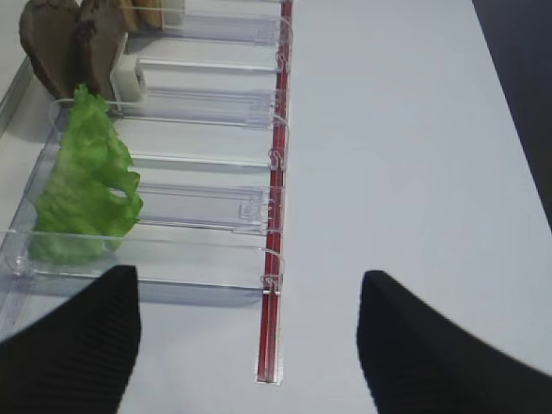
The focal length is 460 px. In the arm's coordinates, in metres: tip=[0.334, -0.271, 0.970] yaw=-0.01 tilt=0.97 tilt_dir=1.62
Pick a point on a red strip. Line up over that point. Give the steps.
Red strip: at (276, 220)
Going straight down, the gripper lands at: (275, 408)
Gap right in the image ≈ 0.004 m
Gap up in the image ≈ 0.128 m
Image right, in the arm's axes = (cos(yaw), sin(yaw)) = (cos(-0.01), sin(-0.01)) = (1.000, -0.010)
Image up, in the arm's axes = (-sin(yaw), cos(yaw)) = (0.010, 1.000)
Move = gap right × image right + gap up × image up = 0.004 × (1.000, -0.010) + 0.128 × (0.010, 1.000) = (0.005, 0.128) m
New position = tip + move = (0.334, -0.271) + (0.005, 0.128) = (0.339, -0.143) m
Length of the move = √(0.005² + 0.128²) = 0.128 m
Lined up already (within 0.02 m)? 0.128 ≥ 0.02, so no
